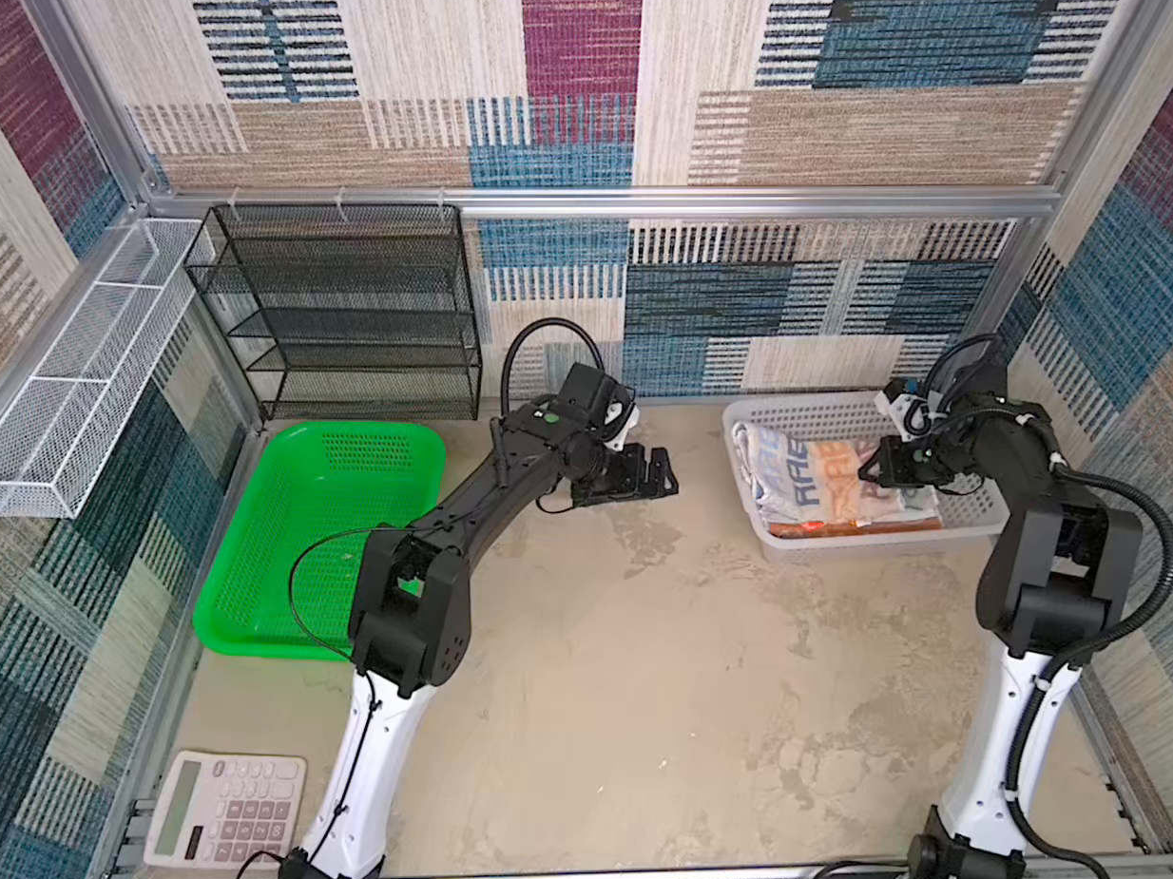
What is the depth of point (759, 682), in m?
0.92
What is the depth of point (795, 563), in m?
1.03
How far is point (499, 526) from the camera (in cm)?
68.2
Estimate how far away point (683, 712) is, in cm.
88.3
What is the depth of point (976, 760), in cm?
65.0
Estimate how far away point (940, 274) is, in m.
1.09
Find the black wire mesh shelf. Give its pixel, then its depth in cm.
(399, 336), 115.6 cm
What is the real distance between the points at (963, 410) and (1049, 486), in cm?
18.1
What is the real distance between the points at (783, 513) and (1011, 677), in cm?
39.9
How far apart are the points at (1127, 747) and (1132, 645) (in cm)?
12.8
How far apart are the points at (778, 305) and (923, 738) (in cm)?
65.0
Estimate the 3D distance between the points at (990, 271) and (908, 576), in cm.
47.7
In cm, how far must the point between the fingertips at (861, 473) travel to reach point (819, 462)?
6.0
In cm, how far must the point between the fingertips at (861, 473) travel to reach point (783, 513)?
14.4
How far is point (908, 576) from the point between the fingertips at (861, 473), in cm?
15.7
